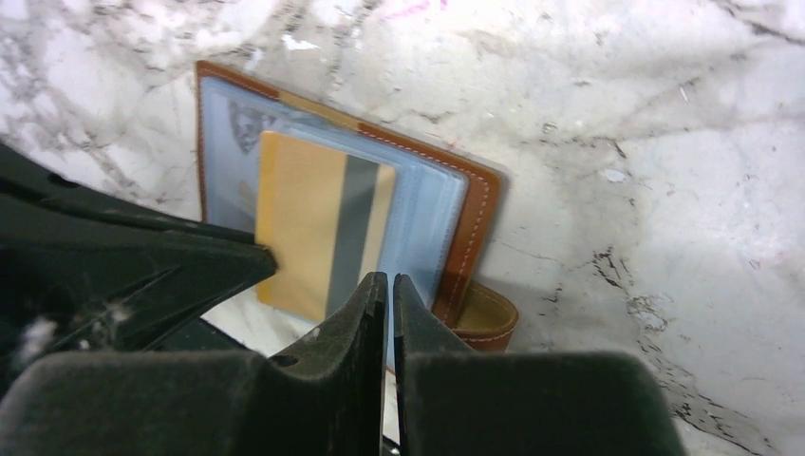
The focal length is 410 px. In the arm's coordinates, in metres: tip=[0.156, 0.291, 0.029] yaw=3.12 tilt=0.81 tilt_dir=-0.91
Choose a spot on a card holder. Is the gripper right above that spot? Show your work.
Card holder: at (481, 323)
Going straight down, the gripper lands at: (418, 266)
Offset right in the picture ≈ 0.029 m
Offset up in the picture ≈ -0.014 m
Picture right, in the arm's axes = (cos(yaw), sin(yaw)) = (cos(3.12), sin(3.12)) = (-1.000, 0.022)
Picture up, in the arm's axes = (-sin(yaw), cos(yaw)) = (-0.022, -1.000)
Move = offset right × picture right + offset up × picture up = 0.029 × (-1.000, 0.022) + (-0.014) × (-0.022, -1.000) = (-0.029, 0.015) m
New position = tip + move = (0.156, 0.291) + (-0.029, 0.015) = (0.127, 0.306) m
Length of the move = √((-0.029)² + 0.015²) = 0.033 m
Lined up (within 0.02 m)? 0.033 ≥ 0.02, so no
